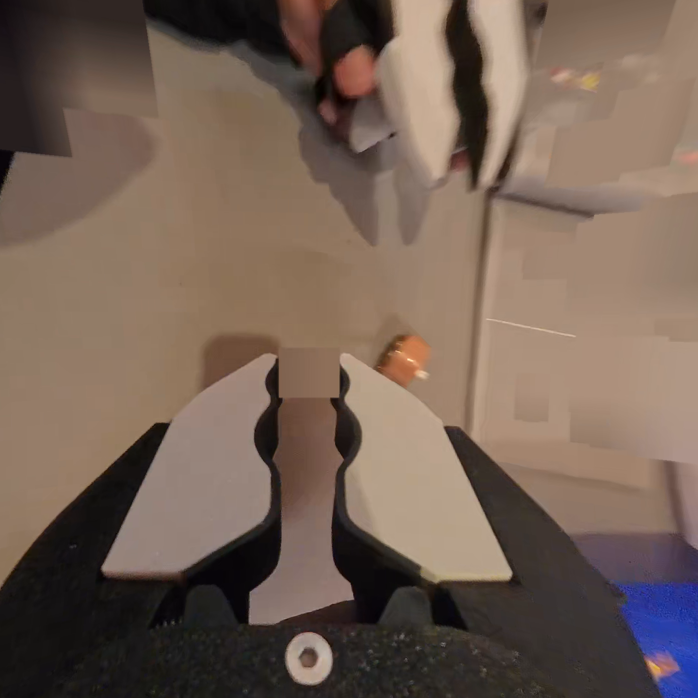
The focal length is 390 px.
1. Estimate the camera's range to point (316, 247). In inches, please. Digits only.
10.7
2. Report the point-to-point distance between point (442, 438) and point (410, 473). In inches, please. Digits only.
0.6
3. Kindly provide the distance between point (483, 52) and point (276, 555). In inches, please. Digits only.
8.6
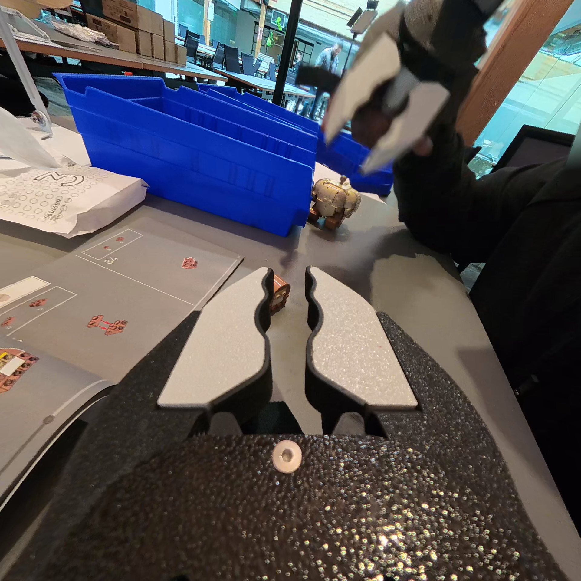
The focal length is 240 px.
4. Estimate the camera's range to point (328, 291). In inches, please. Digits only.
4.2
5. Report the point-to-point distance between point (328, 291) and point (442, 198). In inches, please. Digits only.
15.9
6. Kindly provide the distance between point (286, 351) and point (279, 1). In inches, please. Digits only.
295.7
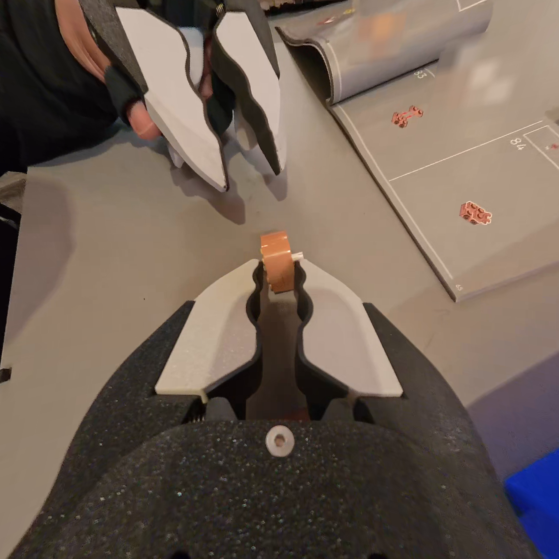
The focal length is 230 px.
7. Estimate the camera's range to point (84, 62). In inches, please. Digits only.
6.7
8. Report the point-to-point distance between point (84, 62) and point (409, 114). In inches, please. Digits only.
9.7
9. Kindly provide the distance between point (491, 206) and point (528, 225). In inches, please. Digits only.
0.9
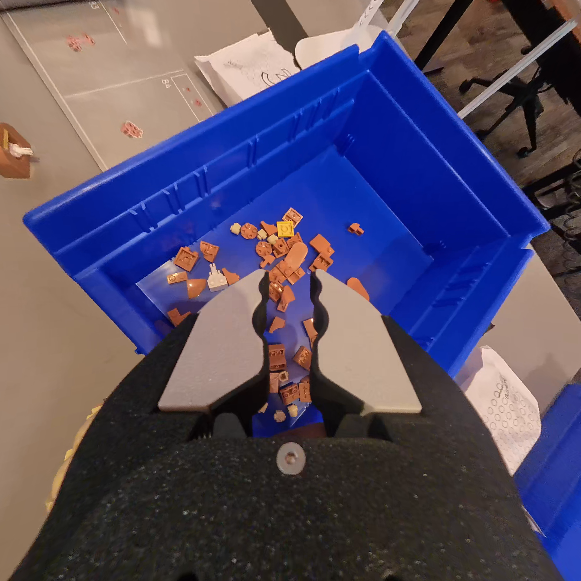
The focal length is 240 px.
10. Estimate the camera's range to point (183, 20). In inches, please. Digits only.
10.5
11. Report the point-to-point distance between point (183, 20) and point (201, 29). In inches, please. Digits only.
0.8
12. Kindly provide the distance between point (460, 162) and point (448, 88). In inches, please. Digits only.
83.2
